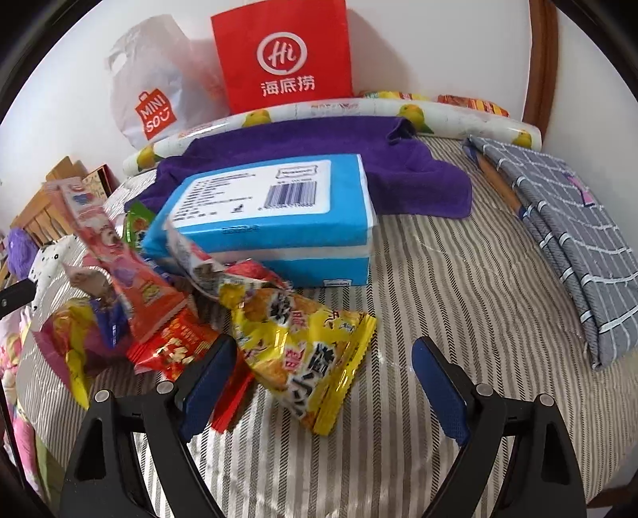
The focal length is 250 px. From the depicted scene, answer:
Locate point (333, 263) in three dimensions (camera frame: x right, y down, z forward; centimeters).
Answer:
(0.5, -0.5, 14.8)

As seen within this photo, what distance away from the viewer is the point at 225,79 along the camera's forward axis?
0.314 meters

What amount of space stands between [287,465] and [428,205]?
0.224 meters

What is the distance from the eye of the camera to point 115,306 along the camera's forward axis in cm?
10.7

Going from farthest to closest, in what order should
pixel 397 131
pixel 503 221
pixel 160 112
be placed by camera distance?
pixel 160 112, pixel 397 131, pixel 503 221

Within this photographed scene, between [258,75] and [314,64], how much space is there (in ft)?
0.322

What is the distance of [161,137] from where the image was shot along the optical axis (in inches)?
13.95

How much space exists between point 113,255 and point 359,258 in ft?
0.467

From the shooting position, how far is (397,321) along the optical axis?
147 mm

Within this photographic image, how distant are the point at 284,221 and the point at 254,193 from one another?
0.037 metres

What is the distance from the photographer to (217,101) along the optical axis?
14.27 inches

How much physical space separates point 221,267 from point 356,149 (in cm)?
27.4

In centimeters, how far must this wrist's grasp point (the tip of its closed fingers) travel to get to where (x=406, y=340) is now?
4.9

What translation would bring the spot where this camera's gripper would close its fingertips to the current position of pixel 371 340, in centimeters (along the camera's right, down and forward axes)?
(2.7, 0.4, 1.0)

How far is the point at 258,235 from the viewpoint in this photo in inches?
5.26

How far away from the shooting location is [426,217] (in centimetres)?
20.9

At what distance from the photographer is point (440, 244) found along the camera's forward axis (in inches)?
7.40

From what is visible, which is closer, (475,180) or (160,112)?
(475,180)

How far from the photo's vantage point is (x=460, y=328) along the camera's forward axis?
13.8cm

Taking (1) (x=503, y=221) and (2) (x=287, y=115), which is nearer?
(1) (x=503, y=221)

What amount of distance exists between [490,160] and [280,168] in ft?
0.864

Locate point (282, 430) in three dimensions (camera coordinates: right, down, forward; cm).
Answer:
(-2.3, 8.5, 11.1)

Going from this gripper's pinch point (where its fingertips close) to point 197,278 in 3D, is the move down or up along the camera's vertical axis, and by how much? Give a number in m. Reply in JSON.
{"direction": "up", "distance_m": 0.033}

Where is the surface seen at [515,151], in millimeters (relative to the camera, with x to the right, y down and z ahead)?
(289, -182, 254)

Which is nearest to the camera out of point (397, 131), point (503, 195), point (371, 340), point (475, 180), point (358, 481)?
point (358, 481)

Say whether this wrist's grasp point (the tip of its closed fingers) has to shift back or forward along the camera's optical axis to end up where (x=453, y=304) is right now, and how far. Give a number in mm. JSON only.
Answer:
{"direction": "forward", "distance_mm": 21}

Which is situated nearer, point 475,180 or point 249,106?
point 475,180
